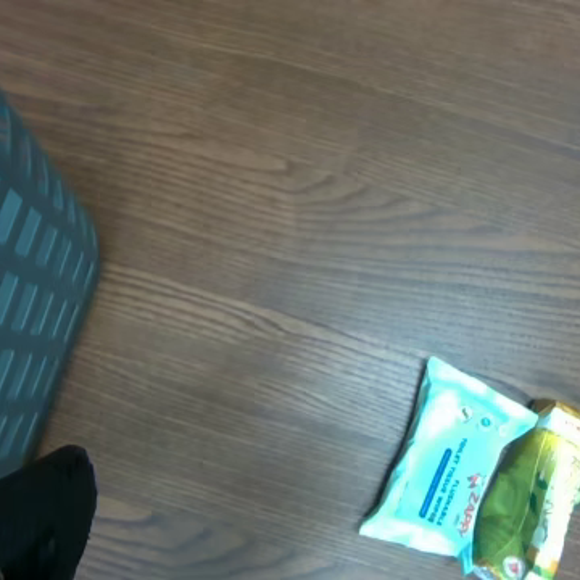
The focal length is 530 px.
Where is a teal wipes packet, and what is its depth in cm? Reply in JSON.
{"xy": [466, 421], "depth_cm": 37.3}
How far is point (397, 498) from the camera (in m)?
0.363
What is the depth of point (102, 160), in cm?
41.7
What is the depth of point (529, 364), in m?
0.412
